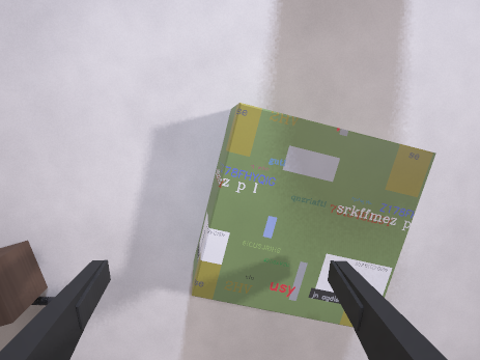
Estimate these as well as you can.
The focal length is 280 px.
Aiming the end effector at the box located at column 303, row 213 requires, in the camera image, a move up.
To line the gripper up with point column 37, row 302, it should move 0.112 m left and 0.049 m down.
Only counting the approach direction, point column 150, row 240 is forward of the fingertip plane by 0.048 m.
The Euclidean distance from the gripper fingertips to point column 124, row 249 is 0.078 m.
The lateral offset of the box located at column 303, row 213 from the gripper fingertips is 0.041 m right.
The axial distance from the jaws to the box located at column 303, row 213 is 0.018 m.
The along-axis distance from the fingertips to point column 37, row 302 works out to 0.032 m.
